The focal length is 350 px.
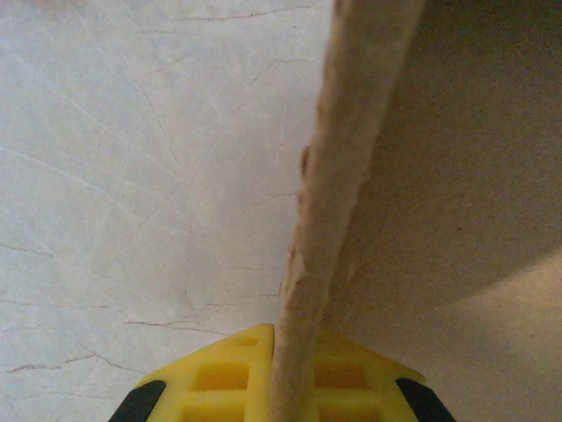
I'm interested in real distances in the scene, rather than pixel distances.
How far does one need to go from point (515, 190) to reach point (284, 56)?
0.09 m

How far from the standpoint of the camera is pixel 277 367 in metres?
0.07

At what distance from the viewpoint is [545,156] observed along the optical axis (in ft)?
0.38

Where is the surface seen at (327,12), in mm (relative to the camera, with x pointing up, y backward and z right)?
(62, -106, 16)

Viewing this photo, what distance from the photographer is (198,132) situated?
0.11 m

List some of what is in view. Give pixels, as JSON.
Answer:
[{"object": "box", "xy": [325, 194]}]

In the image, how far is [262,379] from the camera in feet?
0.21

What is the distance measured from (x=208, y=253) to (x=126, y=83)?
58mm

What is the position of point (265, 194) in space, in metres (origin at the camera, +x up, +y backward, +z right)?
(0.006, -0.112, -0.003)

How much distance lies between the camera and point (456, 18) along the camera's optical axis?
0.11m

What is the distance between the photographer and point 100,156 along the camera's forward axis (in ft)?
0.35

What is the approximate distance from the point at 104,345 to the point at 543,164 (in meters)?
0.16

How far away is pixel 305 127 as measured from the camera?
0.11 m

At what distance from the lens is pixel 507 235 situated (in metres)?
0.12

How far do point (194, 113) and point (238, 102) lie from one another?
1.4 cm
